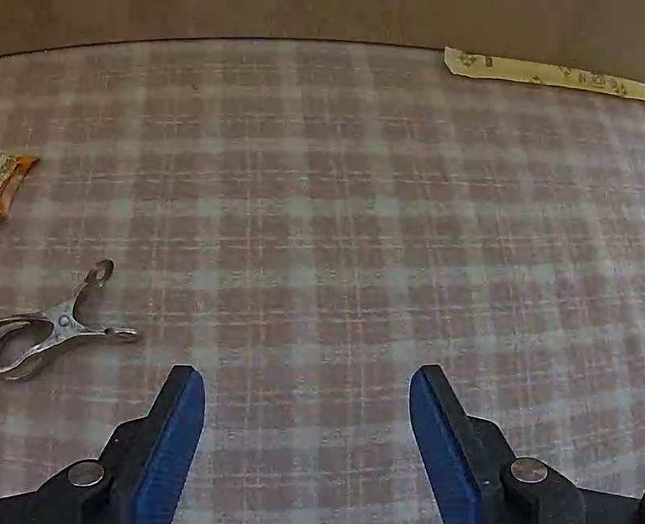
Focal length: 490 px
Is the spot at pixel (169, 211) more remote from the camera than the spot at pixel (182, 411)? Return a boolean. true
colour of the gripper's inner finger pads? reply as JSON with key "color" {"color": "blue"}
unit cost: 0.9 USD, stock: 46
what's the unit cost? The unit cost is 0.9 USD.
Does the point at pixel (52, 324) or the checked tablecloth at pixel (356, 200) sit farther from the camera? the checked tablecloth
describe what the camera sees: An open two-finger gripper is over a plaid cloth surface, with a metal hinged tool and part of an orange wrapper at the left and a printed strip at the top right.
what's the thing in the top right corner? It's a yellowish strip with dark printed markings on it.
